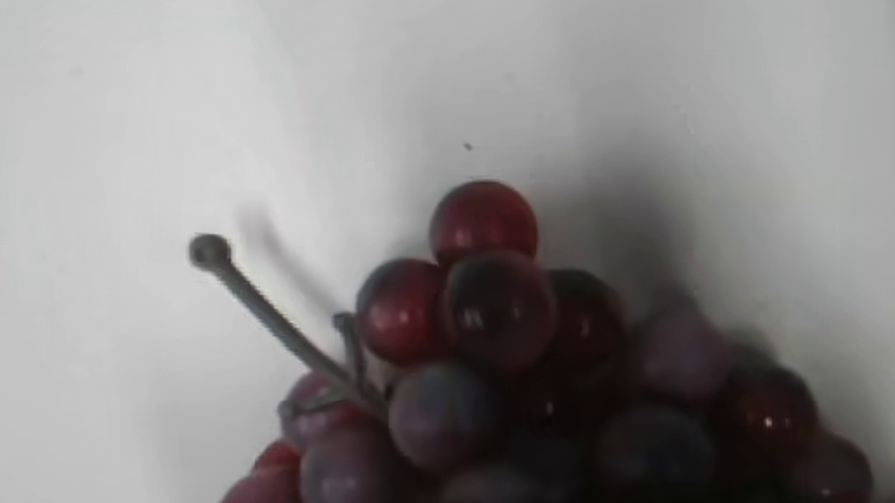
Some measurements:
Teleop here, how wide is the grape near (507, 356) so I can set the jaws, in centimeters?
Close to 1.7 cm.
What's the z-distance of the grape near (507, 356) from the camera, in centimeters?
Its depth is about 12.1 cm.
